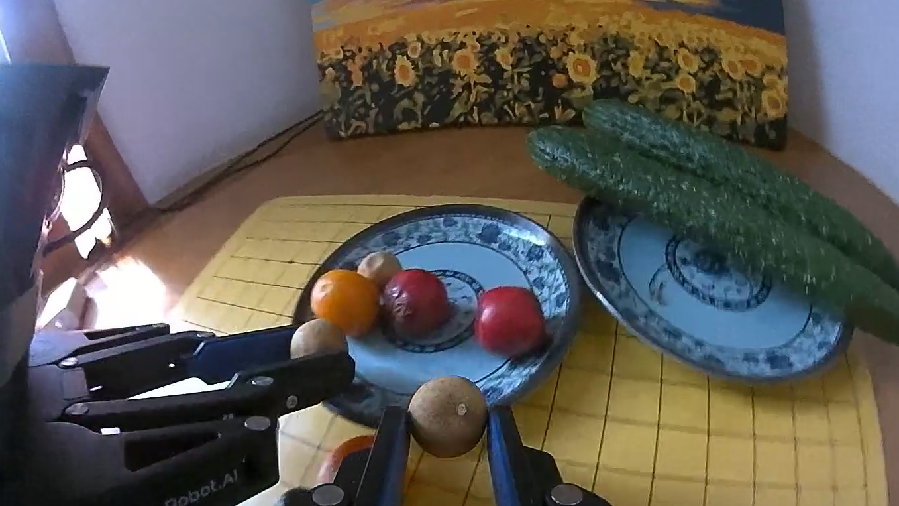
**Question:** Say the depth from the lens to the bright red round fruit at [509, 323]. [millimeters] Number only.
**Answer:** 160

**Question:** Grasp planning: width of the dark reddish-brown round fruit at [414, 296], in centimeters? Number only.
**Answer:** 2.8

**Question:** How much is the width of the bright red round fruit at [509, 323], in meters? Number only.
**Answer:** 0.028

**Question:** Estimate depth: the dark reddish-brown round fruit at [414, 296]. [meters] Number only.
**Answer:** 0.178

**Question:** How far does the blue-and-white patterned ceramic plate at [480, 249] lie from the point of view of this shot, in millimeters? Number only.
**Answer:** 229

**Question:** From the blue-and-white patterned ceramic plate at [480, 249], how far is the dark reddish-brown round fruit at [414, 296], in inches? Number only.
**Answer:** 2.6

